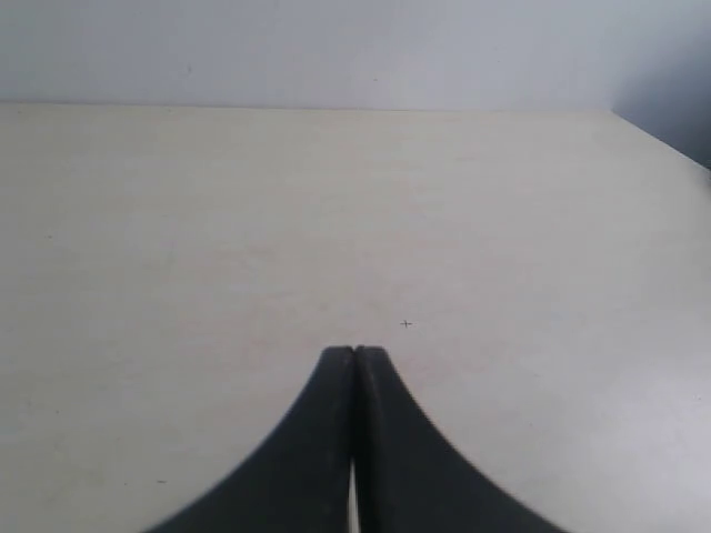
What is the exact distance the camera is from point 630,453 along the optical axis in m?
0.378

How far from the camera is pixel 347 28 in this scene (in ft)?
2.297

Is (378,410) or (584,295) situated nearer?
(378,410)

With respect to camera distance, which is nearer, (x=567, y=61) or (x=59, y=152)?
(x=59, y=152)

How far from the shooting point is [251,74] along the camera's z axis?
68.6 cm

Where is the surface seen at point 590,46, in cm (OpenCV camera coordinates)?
(38.9, -32.2, 90.7)

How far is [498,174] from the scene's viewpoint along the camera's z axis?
0.709 meters

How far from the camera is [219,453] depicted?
31.1cm

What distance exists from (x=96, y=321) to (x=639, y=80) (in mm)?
1013

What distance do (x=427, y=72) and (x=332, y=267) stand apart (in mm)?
446

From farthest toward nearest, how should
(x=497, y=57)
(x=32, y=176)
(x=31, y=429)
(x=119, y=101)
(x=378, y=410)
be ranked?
(x=497, y=57) → (x=119, y=101) → (x=32, y=176) → (x=31, y=429) → (x=378, y=410)

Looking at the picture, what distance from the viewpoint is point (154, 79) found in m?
0.637

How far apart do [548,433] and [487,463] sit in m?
0.059

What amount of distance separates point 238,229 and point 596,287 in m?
0.350

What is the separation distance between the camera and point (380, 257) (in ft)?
1.640

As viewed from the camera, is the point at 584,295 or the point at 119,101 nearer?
the point at 584,295

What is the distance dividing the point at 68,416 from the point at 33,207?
214 millimetres

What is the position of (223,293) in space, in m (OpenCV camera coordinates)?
(-0.098, 0.039, 0.415)

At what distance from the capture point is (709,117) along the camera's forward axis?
1.202m

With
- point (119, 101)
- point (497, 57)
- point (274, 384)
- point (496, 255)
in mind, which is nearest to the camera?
point (274, 384)

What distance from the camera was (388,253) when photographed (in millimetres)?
507

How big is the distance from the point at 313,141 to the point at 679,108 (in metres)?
0.863

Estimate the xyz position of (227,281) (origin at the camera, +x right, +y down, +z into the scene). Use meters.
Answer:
(-0.099, 0.031, 0.427)
